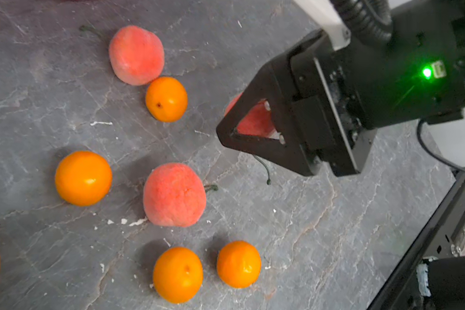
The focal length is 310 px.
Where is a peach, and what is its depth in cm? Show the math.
Position in the image: (135, 45)
Opposite edges: (109, 55), (163, 55)
Size in the image = 163 - 109 = 54 px
Physical size ≈ 3.9 cm
Distance from the camera = focal length * physical size / size in the image = 310 * 3.9 / 54 = 22.4 cm
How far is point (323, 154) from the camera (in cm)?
16.5
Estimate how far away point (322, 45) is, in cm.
15.4
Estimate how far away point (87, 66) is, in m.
0.244
